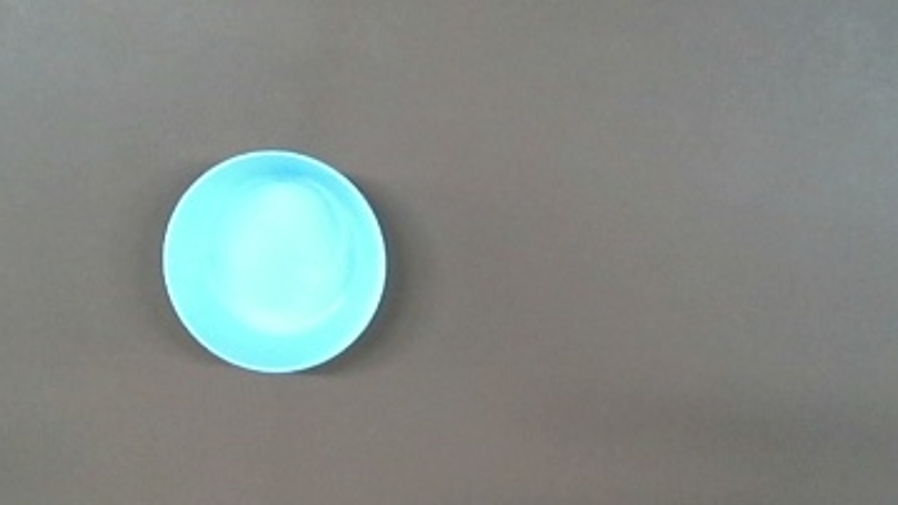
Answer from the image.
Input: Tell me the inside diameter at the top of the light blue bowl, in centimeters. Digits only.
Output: 11.2
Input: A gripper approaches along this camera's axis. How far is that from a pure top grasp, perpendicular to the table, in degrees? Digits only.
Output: 7
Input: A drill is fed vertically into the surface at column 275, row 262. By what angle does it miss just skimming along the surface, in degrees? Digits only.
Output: 88
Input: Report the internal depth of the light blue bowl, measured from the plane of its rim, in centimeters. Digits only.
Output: 2.7
